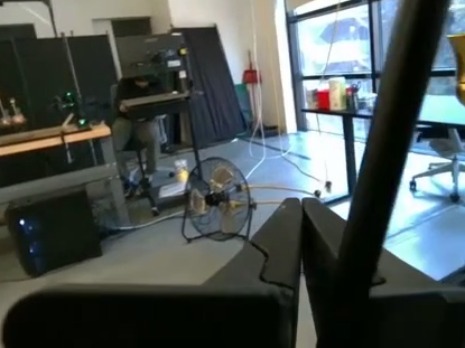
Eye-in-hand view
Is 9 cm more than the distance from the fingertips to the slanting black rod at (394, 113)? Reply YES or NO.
YES
